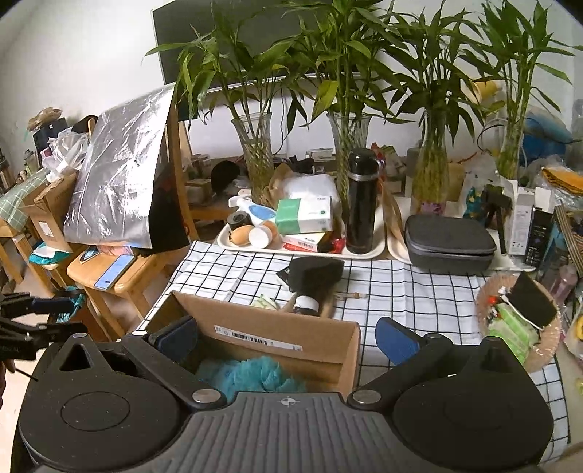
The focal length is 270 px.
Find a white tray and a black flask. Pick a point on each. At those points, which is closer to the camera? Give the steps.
White tray: pixel (379, 238), depth ≈ 64.7 cm
Black flask: pixel (363, 163), depth ≈ 49.6 cm
Comparison: 49.6 < 64.7
Closer: black flask
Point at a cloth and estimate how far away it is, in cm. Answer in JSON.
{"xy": [423, 301], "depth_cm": 48.9}
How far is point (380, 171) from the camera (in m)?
0.501
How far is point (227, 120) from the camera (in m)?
1.212
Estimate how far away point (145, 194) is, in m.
0.712
